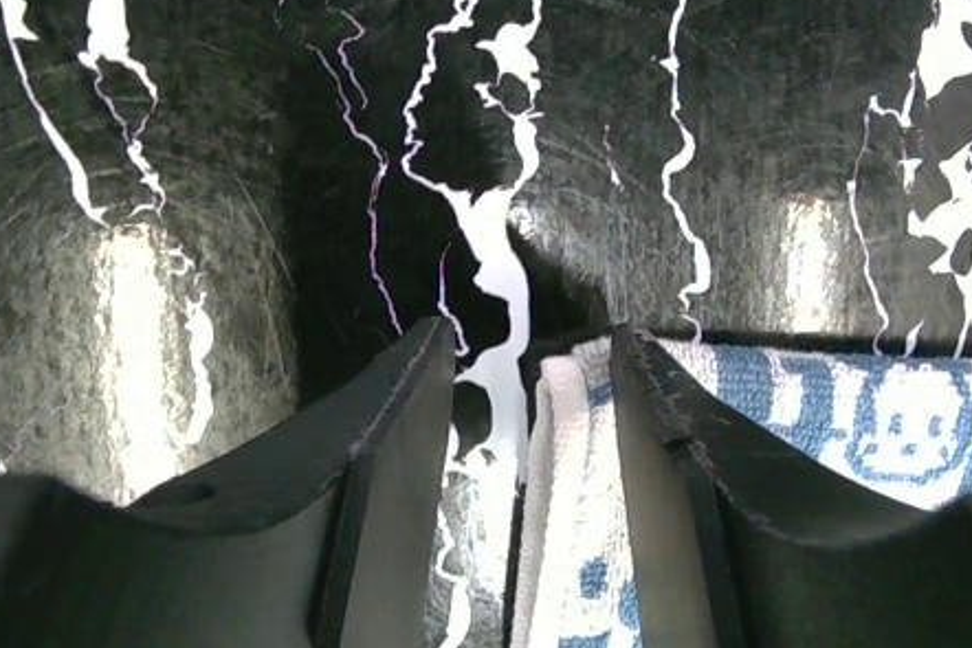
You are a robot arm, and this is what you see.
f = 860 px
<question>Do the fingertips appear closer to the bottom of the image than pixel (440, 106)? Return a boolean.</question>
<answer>True</answer>
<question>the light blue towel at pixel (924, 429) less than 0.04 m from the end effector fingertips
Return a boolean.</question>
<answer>False</answer>
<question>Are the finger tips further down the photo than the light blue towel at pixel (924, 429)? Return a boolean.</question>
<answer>False</answer>
